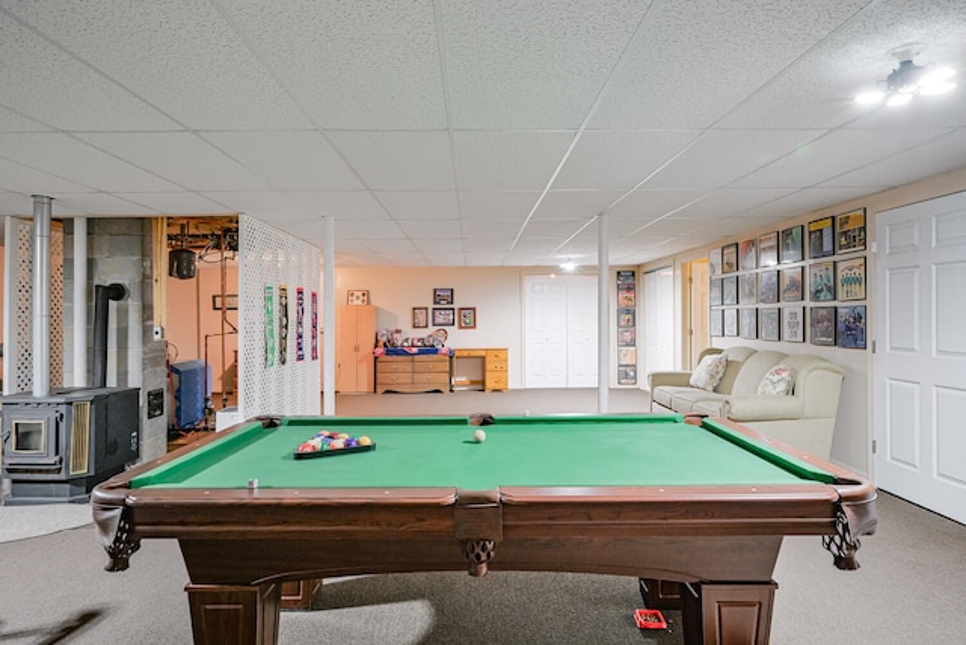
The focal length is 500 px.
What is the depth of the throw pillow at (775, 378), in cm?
451.2
